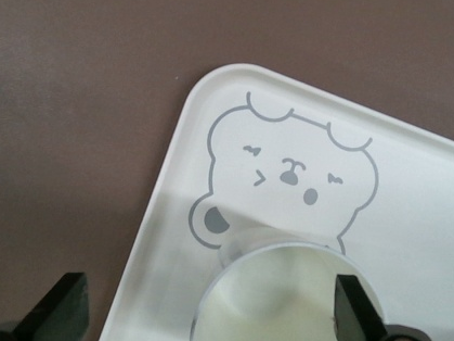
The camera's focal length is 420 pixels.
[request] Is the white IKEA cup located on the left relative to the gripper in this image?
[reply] nope
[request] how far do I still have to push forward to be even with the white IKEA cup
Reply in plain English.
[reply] 7 cm forward.
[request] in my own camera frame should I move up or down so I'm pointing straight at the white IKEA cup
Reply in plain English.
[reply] Down, in its own frame.
